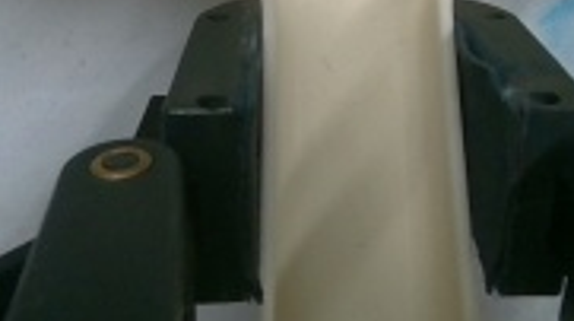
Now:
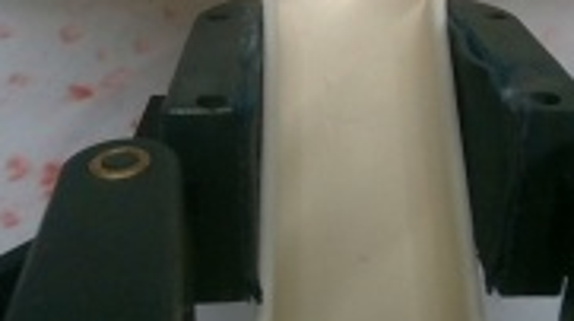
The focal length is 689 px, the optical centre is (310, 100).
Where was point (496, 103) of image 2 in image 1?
on the gripper
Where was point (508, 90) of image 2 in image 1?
on the gripper
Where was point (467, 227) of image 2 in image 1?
on the gripper
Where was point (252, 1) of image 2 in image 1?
on the gripper
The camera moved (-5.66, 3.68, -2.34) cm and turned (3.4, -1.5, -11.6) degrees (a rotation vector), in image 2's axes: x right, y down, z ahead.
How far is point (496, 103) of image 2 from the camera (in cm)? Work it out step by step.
Same point in image 1: it moves with the camera, so can't triangulate
Depth by eye ≈ 7.8 cm
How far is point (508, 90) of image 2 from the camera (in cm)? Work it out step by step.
Same point in image 1: it moves with the camera, so can't triangulate
Depth by eye ≈ 7.6 cm
